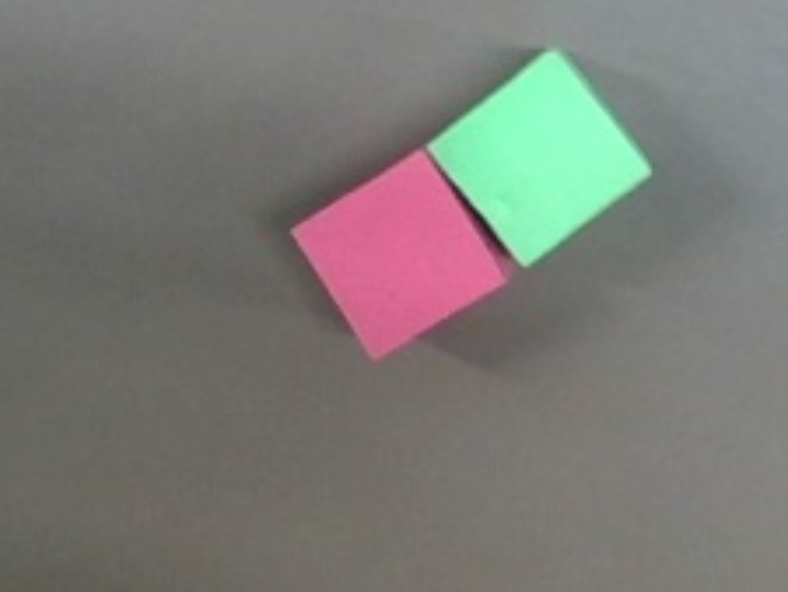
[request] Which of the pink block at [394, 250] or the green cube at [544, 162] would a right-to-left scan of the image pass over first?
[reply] the green cube
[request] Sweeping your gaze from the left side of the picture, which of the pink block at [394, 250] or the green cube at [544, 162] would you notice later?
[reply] the green cube
